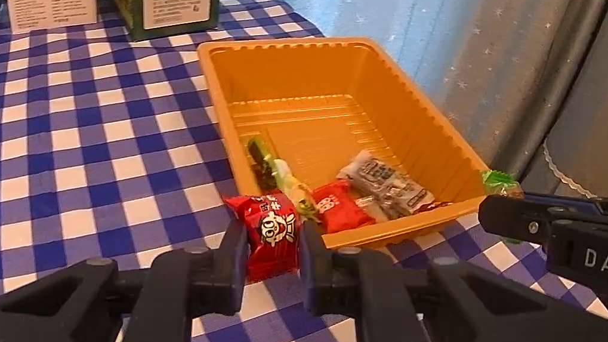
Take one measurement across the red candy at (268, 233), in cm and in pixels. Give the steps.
Actual span ≈ 2.8 cm
Edges: (258, 196), (279, 274)
Span in pixels = √((279 - 258)² + (274 - 196)²) = 81 px
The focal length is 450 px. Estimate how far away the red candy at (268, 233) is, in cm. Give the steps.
Distance from the camera = focal length · actual span / span in pixels = 450 · 2.8 / 81 = 15.6 cm
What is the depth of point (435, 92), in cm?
129.1
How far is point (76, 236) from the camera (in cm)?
32.7
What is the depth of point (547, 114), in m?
1.18
